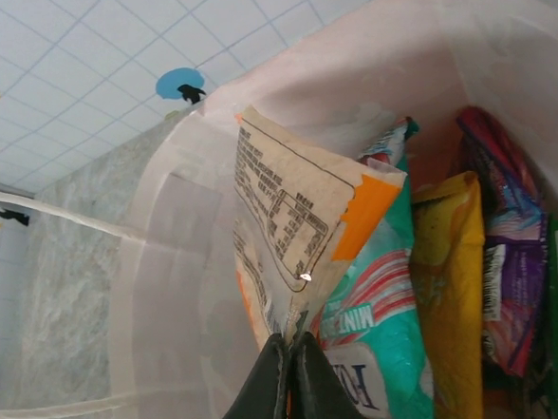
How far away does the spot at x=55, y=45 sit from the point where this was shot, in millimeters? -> 526
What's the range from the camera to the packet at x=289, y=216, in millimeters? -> 94
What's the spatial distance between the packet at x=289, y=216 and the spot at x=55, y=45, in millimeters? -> 584
